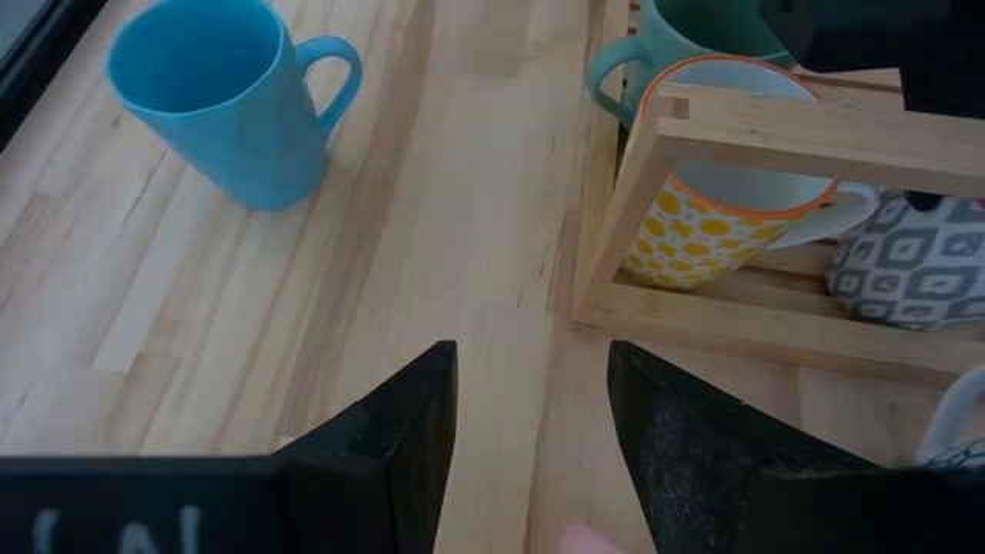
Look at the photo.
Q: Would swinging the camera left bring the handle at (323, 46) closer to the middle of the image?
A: yes
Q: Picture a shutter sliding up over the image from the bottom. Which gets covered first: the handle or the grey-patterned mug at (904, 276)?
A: the grey-patterned mug
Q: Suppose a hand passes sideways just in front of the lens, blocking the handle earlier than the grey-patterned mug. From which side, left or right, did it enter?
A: left
